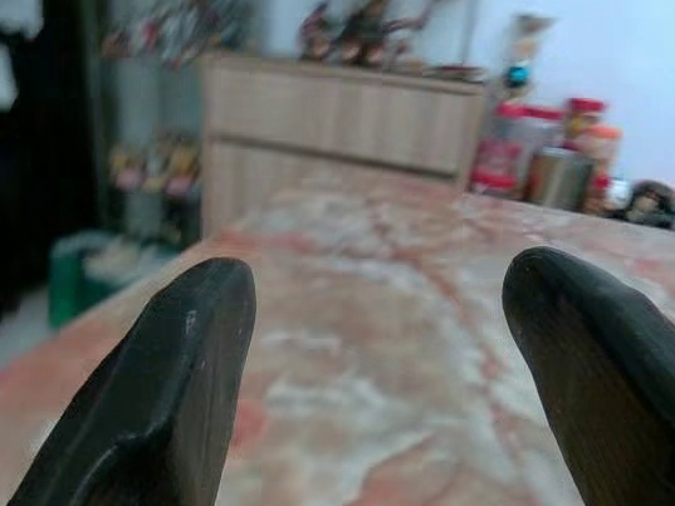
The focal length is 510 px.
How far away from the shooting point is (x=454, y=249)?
596mm

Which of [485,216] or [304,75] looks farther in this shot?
[304,75]

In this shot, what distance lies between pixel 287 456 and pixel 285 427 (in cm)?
2.2

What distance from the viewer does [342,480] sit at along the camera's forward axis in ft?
0.890

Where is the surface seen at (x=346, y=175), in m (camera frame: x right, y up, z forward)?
(0.015, 0.129, 0.837)

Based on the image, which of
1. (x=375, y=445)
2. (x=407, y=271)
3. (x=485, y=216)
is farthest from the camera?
(x=485, y=216)

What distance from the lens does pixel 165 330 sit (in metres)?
0.071

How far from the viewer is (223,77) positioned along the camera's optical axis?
3.407 feet

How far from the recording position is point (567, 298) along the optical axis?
0.080 metres

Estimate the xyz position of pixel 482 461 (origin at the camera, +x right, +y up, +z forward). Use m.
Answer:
(0.083, -0.120, 0.293)

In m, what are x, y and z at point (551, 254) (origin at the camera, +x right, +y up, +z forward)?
(0.039, 0.000, 0.092)

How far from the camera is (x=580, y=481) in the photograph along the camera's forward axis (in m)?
0.078

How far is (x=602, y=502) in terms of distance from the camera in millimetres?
72

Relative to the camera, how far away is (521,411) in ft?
1.104

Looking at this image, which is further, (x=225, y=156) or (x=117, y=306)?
(x=225, y=156)

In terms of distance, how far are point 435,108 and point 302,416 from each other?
740mm

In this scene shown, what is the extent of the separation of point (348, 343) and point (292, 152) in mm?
720

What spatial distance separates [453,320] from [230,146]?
0.788 metres

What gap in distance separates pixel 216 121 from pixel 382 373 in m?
0.859

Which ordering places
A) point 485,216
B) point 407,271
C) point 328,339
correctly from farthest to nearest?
point 485,216 → point 407,271 → point 328,339

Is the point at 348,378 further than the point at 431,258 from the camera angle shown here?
No

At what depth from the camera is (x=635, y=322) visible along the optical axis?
6.9cm
